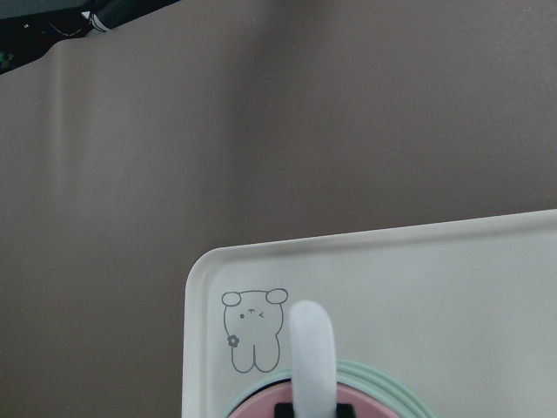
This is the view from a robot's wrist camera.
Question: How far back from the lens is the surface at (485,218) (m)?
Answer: About 0.271 meters.

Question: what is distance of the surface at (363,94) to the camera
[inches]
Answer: About 13.2 inches.

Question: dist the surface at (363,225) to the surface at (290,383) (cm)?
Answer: About 14.1 centimeters.

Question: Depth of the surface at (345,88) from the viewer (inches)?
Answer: About 13.5 inches.

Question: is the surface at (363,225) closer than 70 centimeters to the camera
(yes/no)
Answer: Yes.

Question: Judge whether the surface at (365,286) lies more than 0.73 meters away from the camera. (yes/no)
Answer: No.

